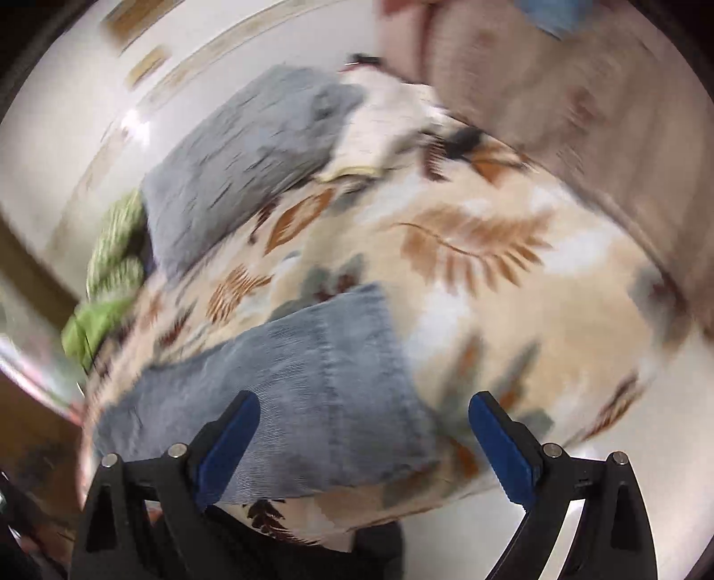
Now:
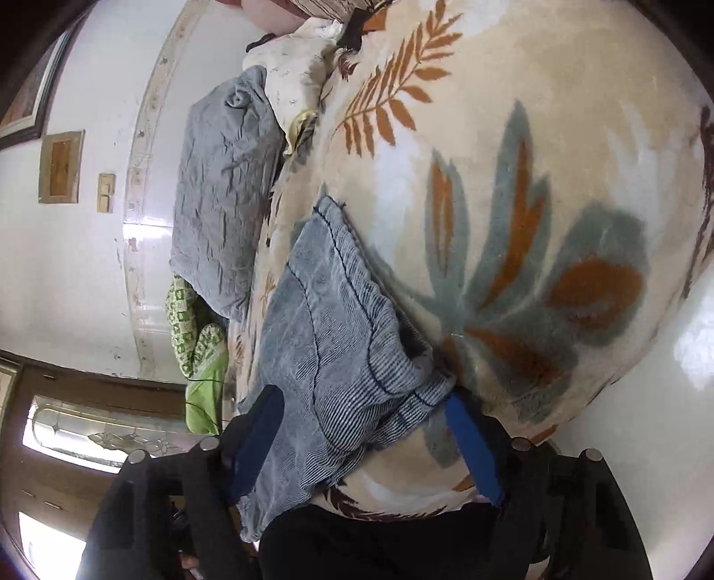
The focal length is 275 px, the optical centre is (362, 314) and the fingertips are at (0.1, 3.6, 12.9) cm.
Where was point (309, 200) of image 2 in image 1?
[338, 252]
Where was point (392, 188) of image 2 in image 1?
[436, 325]
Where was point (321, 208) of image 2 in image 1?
[371, 293]
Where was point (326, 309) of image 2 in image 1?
[351, 377]
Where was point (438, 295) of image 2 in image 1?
[439, 411]
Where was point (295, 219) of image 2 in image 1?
[317, 260]
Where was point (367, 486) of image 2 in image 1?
[311, 506]
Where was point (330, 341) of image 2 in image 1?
[347, 403]
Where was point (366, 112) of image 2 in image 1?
[437, 241]
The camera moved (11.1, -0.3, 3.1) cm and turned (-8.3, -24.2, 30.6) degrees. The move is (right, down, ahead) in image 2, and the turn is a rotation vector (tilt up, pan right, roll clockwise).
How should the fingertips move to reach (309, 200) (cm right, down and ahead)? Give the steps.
In image 1: (338, 252)
Lens distortion: small
Corrected for the turn = (338, 252) rotated by (8.3, 24.2, -30.6) degrees = (411, 198)
Parallax in x = 411 - 309 = 102 px
Pixels from centre = 411 - 362 = 49 px
Depth = (focal length * move right - pixels from centre * move ahead) / parallax = (275 * 11.1 - 49 * 3.1) / 102 = (3052.5 - 151.9) / 102 = 2900.6 / 102 = 28.4 cm
Right of the camera: about -5.8 cm
Down from the camera: about -12.8 cm
Offset = (right, down, depth) - fingertips = (-5.8, -12.8, 28.4) - (0.1, 3.6, 12.9) = (-5.9, -16.4, 15.5) cm
Between the fingers? no
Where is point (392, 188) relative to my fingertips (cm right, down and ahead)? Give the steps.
In image 1: (436, 325)
Lens distortion: small
Corrected for the turn = (436, 325) rotated by (8.3, 24.2, -30.6) degrees = (564, 198)
Parallax in x = 564 - 392 = 172 px
Pixels from centre = 564 - 362 = 202 px
Depth = (focal length * move right - pixels from centre * move ahead) / parallax = (275 * 11.1 - 202 * 3.1) / 172 = (3052.5 - 626.2) / 172 = 2426.3 / 172 = 14.1 cm
Right of the camera: about 1.7 cm
Down from the camera: about -7.1 cm
Offset = (right, down, depth) - fingertips = (1.7, -7.1, 14.1) - (0.1, 3.6, 12.9) = (1.6, -10.7, 1.2) cm
Between the fingers? no
